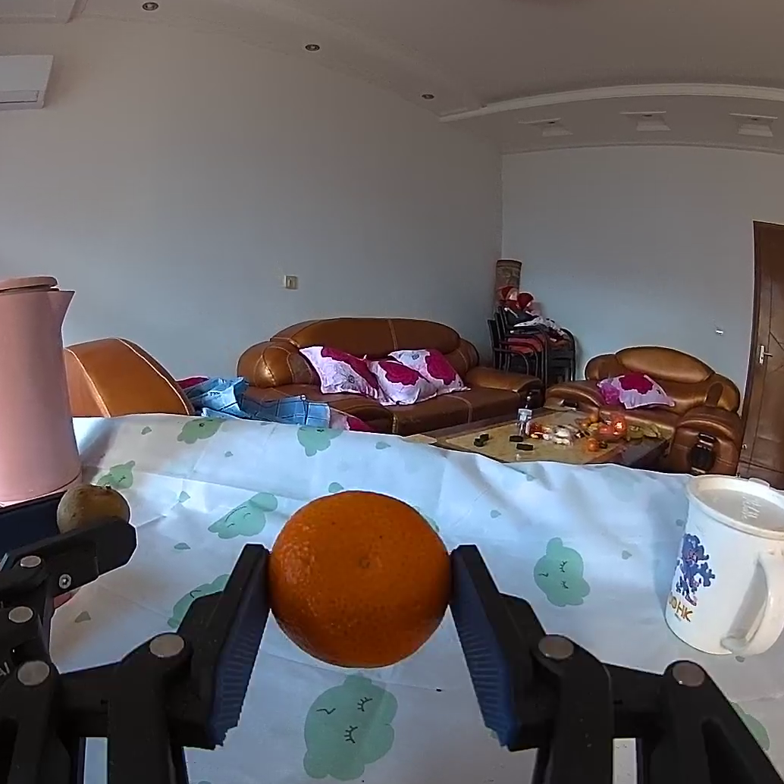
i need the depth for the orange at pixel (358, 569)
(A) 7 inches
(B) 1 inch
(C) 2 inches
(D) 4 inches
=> D
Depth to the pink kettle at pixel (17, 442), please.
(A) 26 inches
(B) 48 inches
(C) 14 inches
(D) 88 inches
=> C
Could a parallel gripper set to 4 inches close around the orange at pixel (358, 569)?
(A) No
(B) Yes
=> B
